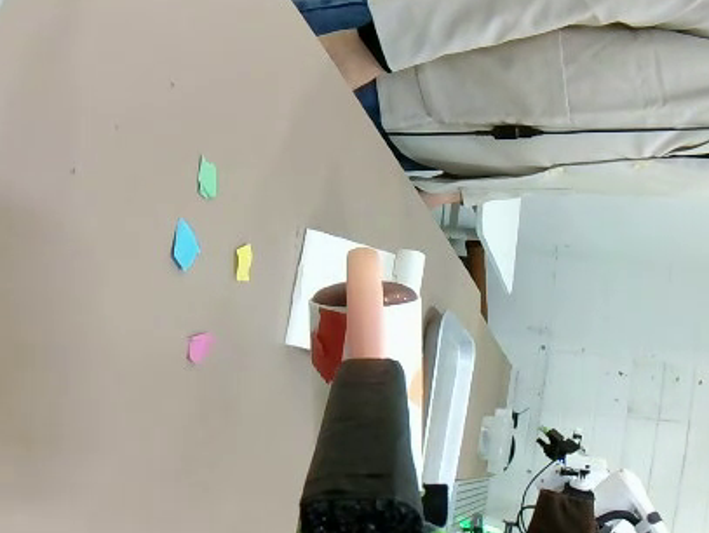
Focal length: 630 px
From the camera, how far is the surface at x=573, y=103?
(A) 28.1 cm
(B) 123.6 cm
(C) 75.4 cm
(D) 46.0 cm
C
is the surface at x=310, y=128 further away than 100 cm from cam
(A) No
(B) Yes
A
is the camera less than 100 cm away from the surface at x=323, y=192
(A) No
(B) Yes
B
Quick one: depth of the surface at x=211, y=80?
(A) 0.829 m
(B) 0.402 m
B
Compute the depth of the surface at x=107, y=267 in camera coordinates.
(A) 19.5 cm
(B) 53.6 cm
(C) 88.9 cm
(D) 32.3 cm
D
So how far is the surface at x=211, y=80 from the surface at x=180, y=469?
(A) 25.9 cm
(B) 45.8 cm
A
